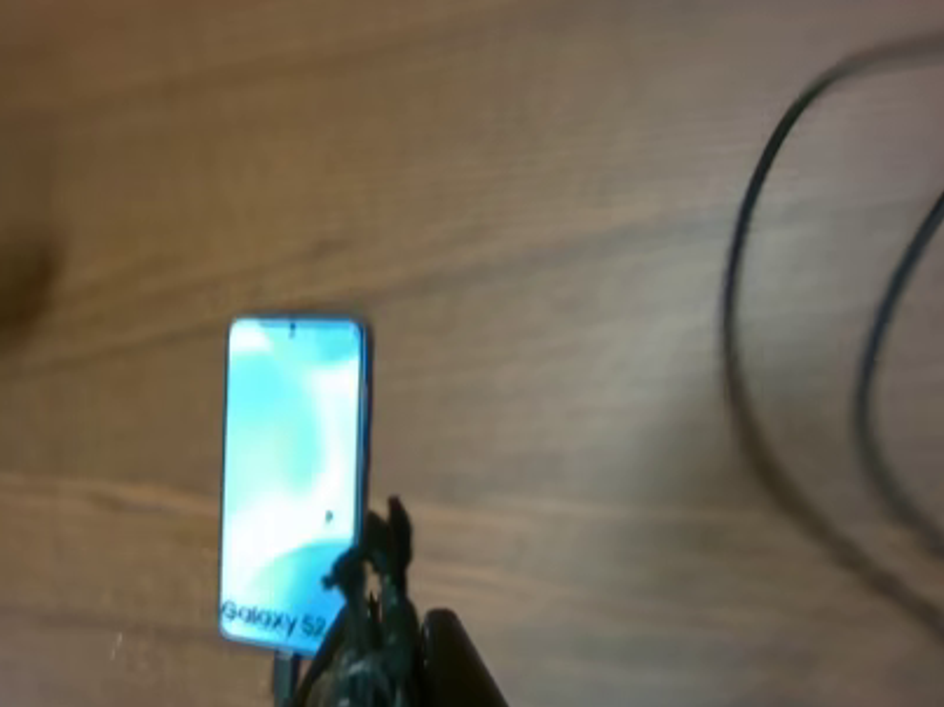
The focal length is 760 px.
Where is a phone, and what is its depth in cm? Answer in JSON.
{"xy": [296, 357], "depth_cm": 36.0}
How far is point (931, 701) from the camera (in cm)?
27.4
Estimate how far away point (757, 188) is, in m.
0.297
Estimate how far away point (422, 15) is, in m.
0.349
